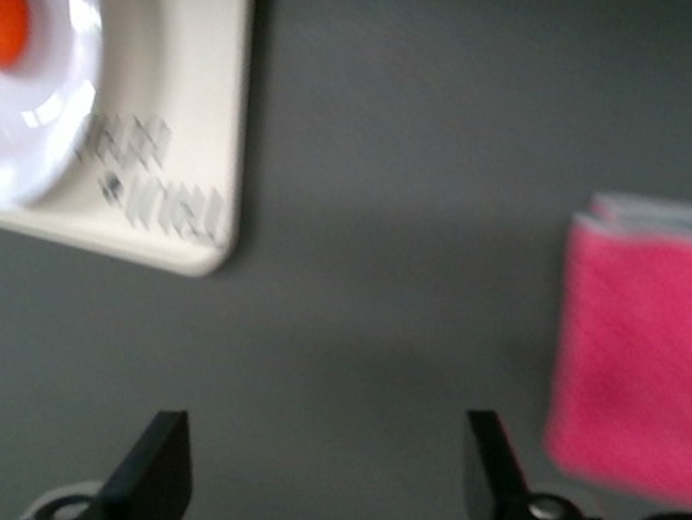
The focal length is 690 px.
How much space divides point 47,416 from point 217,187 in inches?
9.37

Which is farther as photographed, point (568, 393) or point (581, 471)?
point (581, 471)

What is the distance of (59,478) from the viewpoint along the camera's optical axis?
0.512 m

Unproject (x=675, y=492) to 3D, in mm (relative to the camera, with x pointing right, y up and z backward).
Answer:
(134, -94, -284)

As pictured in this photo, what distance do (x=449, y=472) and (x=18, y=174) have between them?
358 mm

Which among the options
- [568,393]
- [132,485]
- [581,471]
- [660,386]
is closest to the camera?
[132,485]

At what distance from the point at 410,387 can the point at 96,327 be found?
233 millimetres

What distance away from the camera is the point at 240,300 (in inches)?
16.01

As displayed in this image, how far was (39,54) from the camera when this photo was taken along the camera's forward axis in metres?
0.462

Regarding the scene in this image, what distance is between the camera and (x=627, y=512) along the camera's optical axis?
0.313m

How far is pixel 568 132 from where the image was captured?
0.302m

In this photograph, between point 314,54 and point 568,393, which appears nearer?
point 568,393

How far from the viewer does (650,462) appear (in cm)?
28.6

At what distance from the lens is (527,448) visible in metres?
0.332

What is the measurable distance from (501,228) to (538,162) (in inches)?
1.40

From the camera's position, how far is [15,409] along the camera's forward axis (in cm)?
52.9

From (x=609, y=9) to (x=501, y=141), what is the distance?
0.241 feet

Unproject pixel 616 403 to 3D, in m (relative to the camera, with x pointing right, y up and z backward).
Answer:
(0.113, -0.060, -0.289)

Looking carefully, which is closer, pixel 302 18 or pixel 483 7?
pixel 483 7

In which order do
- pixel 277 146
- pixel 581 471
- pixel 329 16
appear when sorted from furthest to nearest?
1. pixel 277 146
2. pixel 329 16
3. pixel 581 471

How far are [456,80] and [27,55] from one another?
315 mm

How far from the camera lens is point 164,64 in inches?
16.24

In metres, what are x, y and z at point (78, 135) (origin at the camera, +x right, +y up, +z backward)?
(-0.175, 0.082, -0.447)
